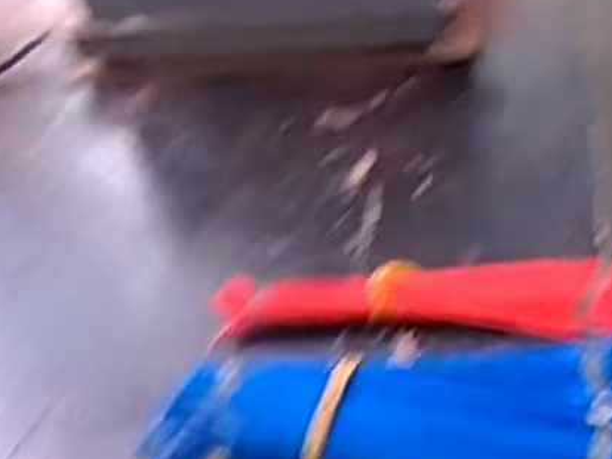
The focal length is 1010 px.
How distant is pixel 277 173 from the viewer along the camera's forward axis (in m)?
0.727

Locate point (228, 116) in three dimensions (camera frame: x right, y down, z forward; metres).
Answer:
(-0.056, -0.089, 0.826)

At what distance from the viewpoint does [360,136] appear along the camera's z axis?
0.755 m

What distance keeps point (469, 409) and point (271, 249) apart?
0.760ft

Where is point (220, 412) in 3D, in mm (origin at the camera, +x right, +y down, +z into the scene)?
(-38, 88, 507)

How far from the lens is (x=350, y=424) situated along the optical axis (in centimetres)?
49.9

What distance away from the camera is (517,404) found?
18.83 inches

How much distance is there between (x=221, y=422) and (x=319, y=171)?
292 millimetres

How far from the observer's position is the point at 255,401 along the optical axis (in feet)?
1.667

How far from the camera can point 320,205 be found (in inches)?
27.78

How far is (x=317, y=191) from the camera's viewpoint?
0.724 metres

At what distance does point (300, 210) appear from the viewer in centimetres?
70.1

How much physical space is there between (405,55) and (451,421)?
0.439 metres

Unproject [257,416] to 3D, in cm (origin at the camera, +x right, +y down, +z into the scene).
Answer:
(-2.1, 8.9, 49.9)

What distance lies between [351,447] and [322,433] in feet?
0.052

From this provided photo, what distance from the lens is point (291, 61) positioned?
0.873m

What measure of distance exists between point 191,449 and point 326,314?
12.4 cm
